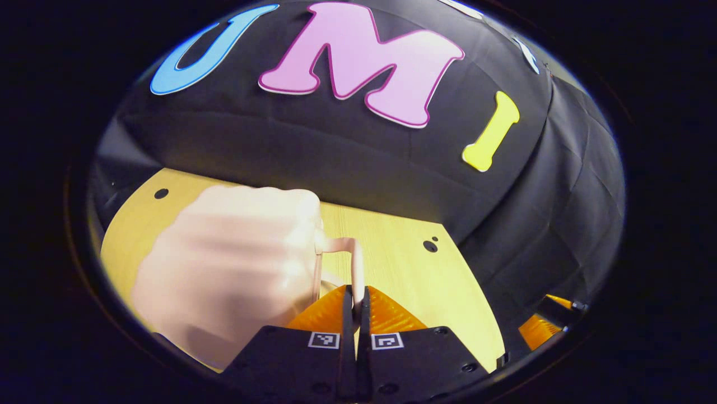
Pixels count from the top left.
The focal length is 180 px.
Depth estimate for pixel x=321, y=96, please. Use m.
About 0.264 m.

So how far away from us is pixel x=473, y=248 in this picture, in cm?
About 67.7 cm.

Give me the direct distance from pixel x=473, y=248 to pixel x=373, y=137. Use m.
About 0.710 m.

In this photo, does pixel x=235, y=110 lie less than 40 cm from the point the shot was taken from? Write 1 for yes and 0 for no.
1

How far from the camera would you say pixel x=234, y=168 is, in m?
About 0.331 m.

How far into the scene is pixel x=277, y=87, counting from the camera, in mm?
About 228 mm.

